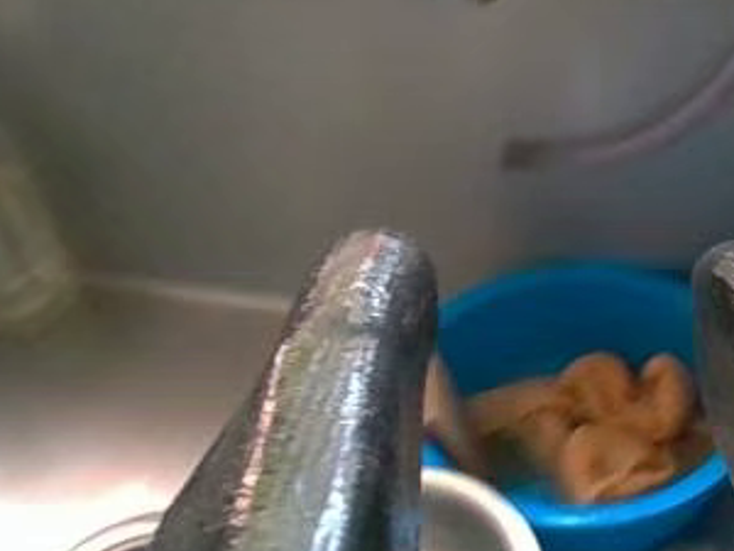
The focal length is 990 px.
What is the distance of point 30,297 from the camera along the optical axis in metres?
0.596

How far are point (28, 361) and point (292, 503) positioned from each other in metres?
0.568

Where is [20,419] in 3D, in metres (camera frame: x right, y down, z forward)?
(-0.189, 0.078, 0.557)

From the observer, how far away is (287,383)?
0.071m

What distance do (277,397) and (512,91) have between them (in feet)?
1.294

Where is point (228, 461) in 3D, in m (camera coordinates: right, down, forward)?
(-0.009, 0.012, 0.066)

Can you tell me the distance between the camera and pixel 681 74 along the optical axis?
403 mm

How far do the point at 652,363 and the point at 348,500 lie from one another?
409 millimetres

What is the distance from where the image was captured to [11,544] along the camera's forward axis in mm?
488

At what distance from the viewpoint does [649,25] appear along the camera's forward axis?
1.299 feet

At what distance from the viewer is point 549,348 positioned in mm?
489

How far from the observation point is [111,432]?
0.537m

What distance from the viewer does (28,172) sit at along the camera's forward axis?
56.4cm

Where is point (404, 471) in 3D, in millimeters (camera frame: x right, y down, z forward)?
(3, 14, 69)

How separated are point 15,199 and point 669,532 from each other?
1.266ft

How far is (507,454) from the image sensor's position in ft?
1.462
